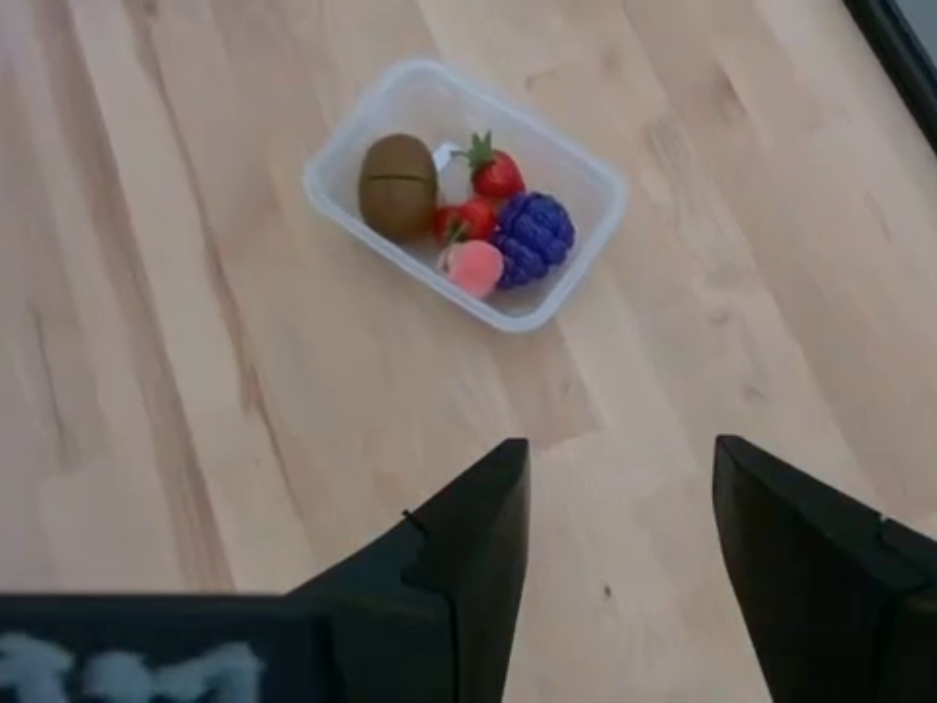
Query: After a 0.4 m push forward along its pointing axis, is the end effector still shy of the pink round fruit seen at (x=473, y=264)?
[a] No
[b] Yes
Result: a
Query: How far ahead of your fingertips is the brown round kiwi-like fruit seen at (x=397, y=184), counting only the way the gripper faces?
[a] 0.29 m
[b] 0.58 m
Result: a
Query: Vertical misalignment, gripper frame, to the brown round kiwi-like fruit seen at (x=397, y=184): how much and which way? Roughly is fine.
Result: Up: 0.02 m.
